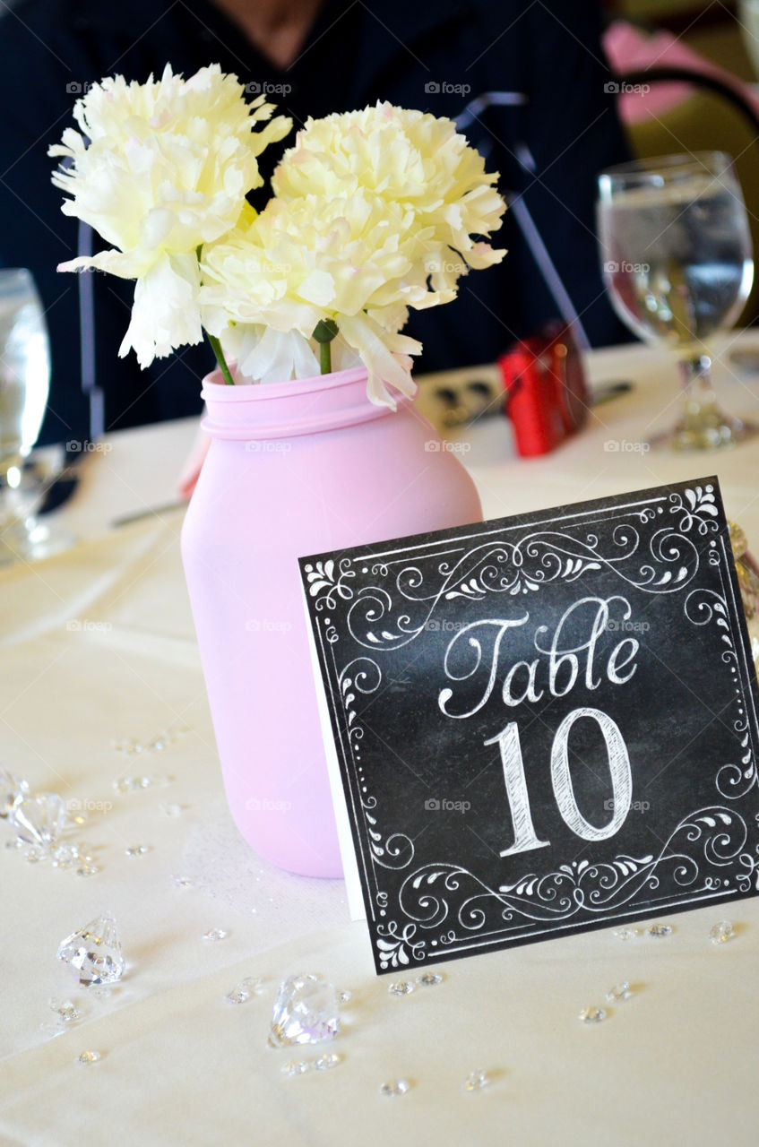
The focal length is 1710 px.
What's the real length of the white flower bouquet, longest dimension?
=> 14.5 centimeters
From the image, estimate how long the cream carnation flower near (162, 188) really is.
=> 9.3 centimeters
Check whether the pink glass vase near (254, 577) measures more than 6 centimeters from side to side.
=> yes
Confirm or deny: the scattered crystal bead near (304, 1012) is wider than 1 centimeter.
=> yes
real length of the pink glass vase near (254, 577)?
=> 16.6 centimeters
